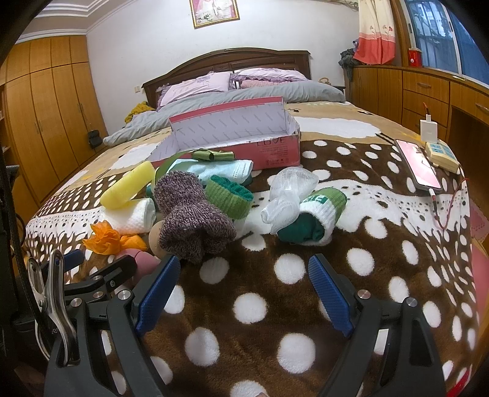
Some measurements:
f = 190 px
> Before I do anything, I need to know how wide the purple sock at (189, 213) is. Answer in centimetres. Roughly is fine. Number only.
5
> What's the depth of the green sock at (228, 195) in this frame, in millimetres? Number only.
166
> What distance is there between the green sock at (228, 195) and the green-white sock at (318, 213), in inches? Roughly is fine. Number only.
3
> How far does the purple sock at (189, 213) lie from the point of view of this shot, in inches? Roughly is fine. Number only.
5
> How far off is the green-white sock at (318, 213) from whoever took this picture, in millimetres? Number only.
138
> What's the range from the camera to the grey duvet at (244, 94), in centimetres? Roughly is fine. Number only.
98
